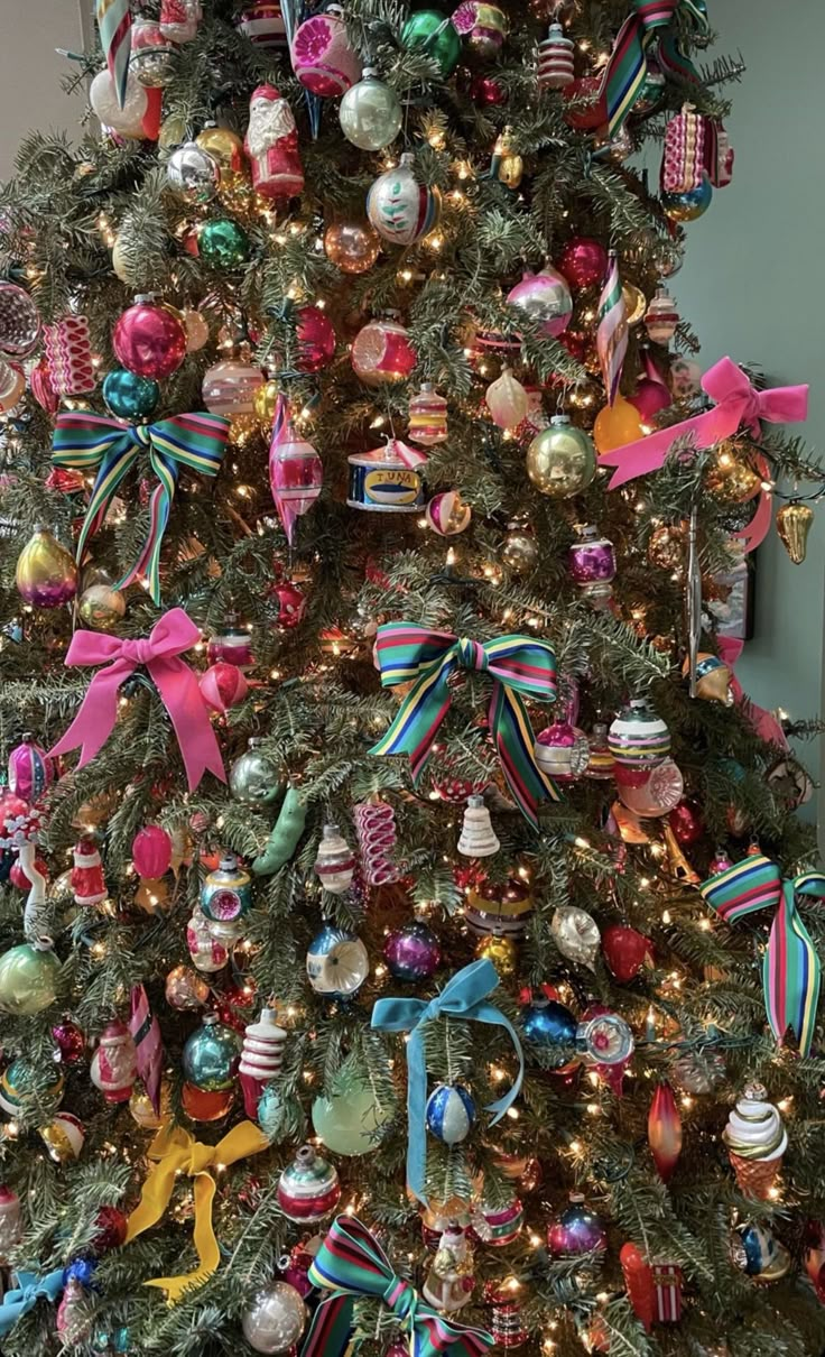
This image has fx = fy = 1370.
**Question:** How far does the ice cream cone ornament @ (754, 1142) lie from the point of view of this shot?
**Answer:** Approx. 125.6 cm

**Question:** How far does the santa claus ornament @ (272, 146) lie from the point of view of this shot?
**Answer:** Approx. 123.8 cm

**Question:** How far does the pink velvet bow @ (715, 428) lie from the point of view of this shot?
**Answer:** Approx. 126.3 cm

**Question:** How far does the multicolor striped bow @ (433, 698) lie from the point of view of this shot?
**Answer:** Approx. 118.8 cm

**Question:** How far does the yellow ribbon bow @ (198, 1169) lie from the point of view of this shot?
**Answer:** Approx. 134.9 cm

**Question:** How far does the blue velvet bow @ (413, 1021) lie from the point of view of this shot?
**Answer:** Approx. 122.3 cm

